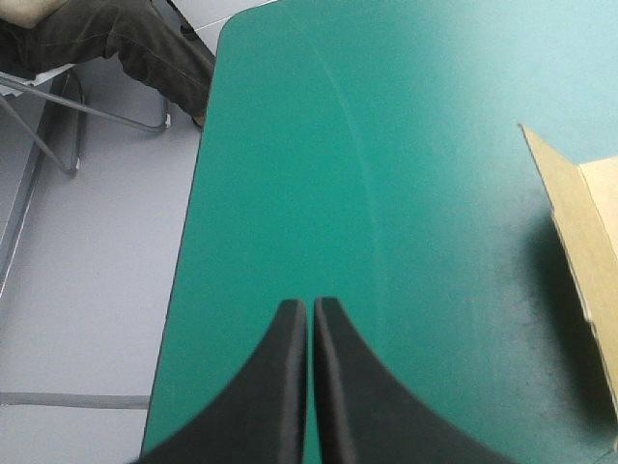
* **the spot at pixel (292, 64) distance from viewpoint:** 503mm
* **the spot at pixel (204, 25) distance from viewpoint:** 1484mm
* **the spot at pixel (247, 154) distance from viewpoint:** 471mm
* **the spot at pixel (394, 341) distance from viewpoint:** 344mm
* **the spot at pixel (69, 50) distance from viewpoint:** 1387mm
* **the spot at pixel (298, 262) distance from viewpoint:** 398mm
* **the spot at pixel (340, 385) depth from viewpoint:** 78mm
